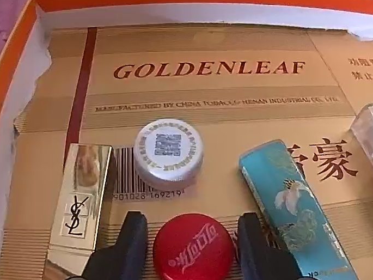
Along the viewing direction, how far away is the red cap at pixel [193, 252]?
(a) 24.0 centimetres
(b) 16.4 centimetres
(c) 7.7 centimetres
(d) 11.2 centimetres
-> d
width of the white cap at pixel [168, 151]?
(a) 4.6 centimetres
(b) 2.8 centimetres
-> b
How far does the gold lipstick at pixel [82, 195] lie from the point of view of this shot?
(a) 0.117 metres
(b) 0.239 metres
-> a
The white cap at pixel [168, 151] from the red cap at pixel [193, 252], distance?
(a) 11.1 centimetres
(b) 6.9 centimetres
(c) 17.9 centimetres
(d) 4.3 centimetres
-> d
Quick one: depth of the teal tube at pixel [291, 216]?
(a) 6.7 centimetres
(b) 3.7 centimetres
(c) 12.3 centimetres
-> c
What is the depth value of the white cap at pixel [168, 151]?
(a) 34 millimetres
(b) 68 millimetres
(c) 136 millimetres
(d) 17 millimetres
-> c
